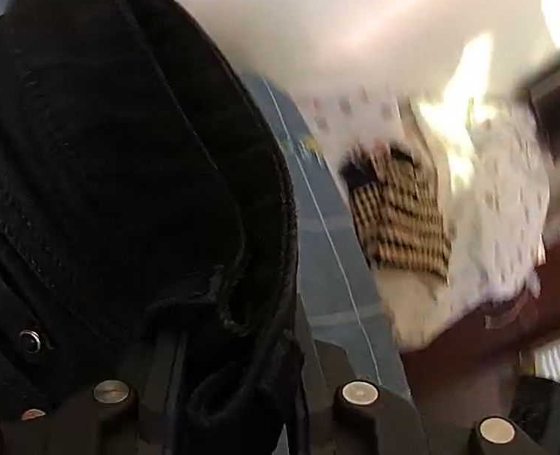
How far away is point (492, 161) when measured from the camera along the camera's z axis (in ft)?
3.813

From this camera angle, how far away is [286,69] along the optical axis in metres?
0.887

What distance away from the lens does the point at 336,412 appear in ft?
0.258

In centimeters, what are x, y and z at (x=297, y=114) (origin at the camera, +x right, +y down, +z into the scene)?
(2.8, -17.2, 69.0)

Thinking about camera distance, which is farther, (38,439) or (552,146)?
(552,146)

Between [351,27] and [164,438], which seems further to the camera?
[351,27]

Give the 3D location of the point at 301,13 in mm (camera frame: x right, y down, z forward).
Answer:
(43, -379, 755)

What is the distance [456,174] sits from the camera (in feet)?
3.444

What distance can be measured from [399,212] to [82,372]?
30.95 inches

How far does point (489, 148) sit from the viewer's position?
118.0cm

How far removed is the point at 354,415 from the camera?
0.248ft

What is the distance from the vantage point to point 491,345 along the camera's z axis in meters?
3.566

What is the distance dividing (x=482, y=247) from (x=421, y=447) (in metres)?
1.088

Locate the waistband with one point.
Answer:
(63, 219)

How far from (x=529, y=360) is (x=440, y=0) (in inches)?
168.10

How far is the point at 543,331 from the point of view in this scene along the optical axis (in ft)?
13.027

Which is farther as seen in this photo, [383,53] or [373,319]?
[383,53]

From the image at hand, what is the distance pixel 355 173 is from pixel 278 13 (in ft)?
1.125
